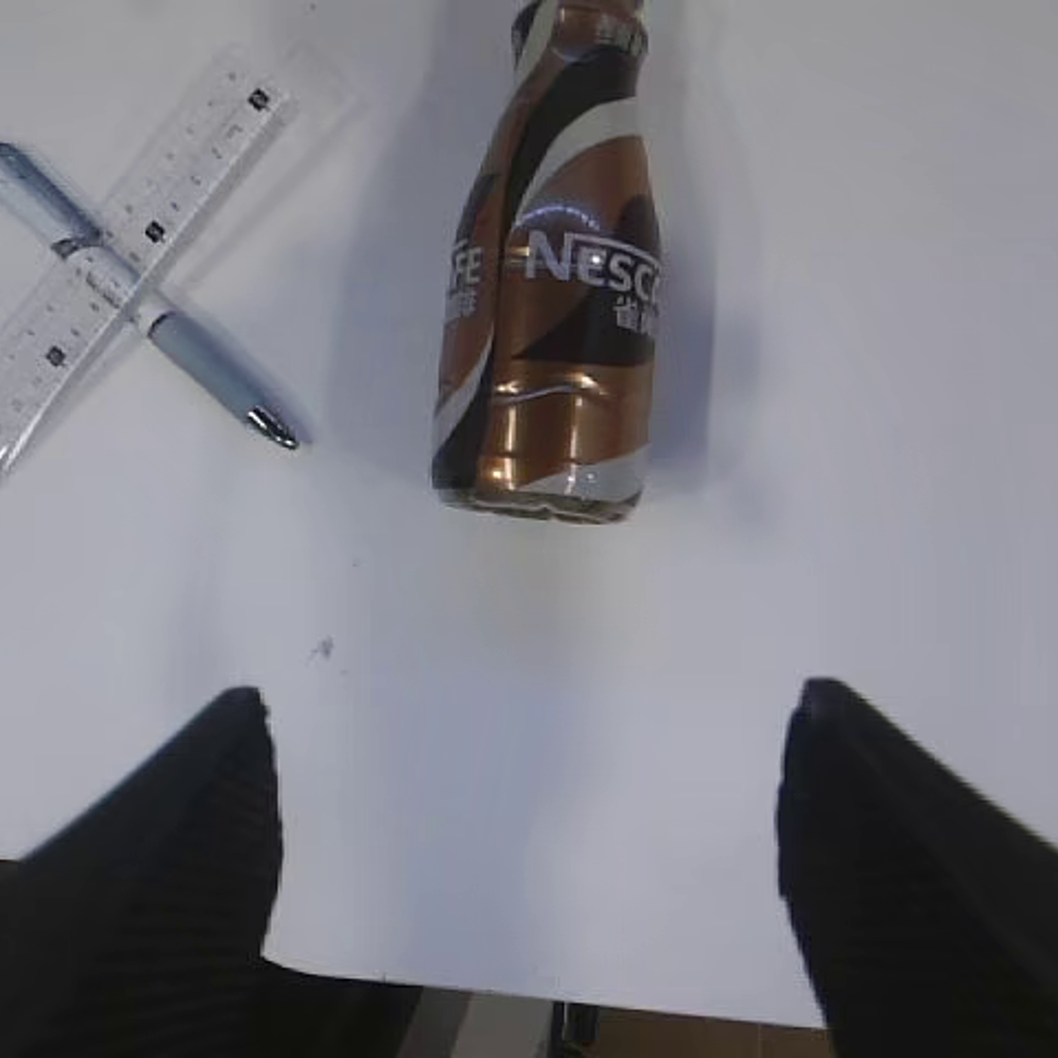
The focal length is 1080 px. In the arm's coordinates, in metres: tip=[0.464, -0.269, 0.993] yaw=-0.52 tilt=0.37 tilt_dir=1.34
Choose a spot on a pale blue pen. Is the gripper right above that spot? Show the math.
Pale blue pen: pixel (3, 166)
Where the gripper would land: (583, 525)
Error right in the picture: about -0.179 m
Error up in the picture: about 0.109 m
Picture right, in the arm's axes = (cos(yaw), sin(yaw)) = (cos(-0.52), sin(-0.52)) = (0.868, -0.497)
Picture up, in the arm's axes = (-sin(yaw), cos(yaw)) = (0.497, 0.868)
Move = error right * picture right + error up * picture up = -0.179 * (0.868, -0.497) + 0.109 * (0.497, 0.868) = (-0.101, 0.184) m
Target = tip + move = (0.464, -0.269) + (-0.101, 0.184) = (0.363, -0.085) m
Length of the move = sqrt((-0.101)^2 + 0.184^2) = 0.210 m
Lined up (within 0.02 m)? 0.210 >= 0.02, so no
